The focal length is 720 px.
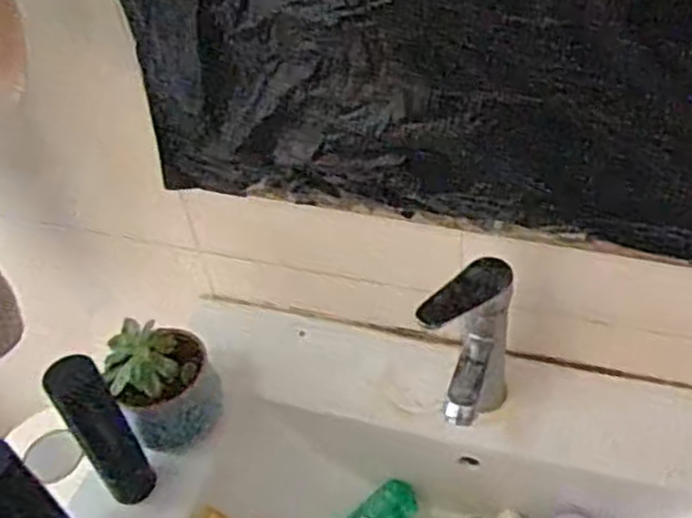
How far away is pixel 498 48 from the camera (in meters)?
0.520

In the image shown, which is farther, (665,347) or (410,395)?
(410,395)

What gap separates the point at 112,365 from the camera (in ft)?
2.264

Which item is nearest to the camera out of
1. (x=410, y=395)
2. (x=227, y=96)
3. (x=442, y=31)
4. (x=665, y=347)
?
(x=442, y=31)

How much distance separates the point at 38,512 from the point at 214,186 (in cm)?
31.5

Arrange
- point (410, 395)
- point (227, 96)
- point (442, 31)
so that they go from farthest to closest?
point (410, 395)
point (227, 96)
point (442, 31)

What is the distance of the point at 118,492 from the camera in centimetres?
69.6

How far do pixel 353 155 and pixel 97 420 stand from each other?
315 millimetres

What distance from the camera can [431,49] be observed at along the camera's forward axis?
21.10 inches

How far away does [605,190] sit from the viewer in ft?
1.884

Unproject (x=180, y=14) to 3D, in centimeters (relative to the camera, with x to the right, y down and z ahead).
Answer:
(-12.7, -19.5, 58.8)

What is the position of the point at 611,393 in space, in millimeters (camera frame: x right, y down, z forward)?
(276, 139, 723)

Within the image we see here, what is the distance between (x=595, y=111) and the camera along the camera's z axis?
0.536m

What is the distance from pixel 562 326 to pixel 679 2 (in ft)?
1.151

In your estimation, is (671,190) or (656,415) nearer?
(671,190)

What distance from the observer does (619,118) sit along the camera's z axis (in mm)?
532

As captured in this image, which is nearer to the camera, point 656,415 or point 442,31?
point 442,31

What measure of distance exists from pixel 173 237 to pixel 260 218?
0.098 m

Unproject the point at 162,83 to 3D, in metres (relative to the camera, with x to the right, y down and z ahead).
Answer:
(-0.155, -0.154, 0.650)

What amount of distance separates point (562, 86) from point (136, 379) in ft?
1.500

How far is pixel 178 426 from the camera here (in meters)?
0.709

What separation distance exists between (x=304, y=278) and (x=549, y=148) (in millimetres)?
415

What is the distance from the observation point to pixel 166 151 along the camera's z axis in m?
0.710
